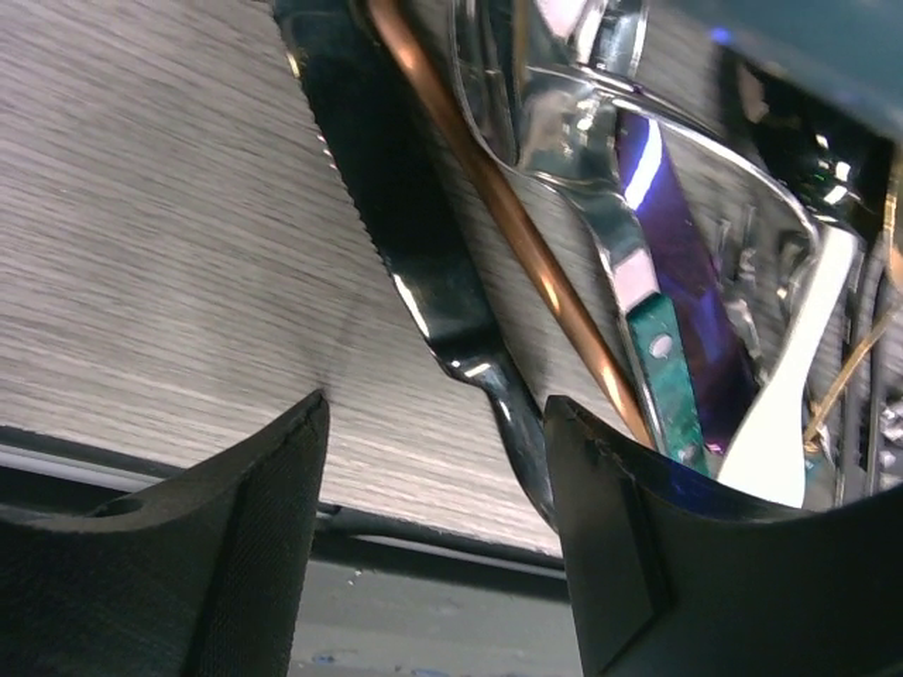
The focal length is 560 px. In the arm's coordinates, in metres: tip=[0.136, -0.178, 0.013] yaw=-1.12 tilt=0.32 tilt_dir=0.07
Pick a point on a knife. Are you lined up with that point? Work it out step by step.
Knife: pixel (353, 83)
Going straight down, the gripper lands at: (438, 395)
Error right in the picture ≈ -0.017 m
Error up in the picture ≈ 0.080 m
Picture right, in the arm's axes = (cos(yaw), sin(yaw)) = (cos(-1.12), sin(-1.12)) = (0.436, -0.900)
Picture up, in the arm's axes = (-sin(yaw), cos(yaw)) = (0.900, 0.436)
Move = error right · picture right + error up · picture up = -0.017 · (0.436, -0.900) + 0.080 · (0.900, 0.436) = (0.065, 0.050) m
Goal = tip + move = (0.136, -0.178) + (0.065, 0.050) = (0.201, -0.128) m
Length of the move = √(0.065² + 0.050²) = 0.082 m
Lined up (within 0.02 m)? 0.082 ≥ 0.02, so no
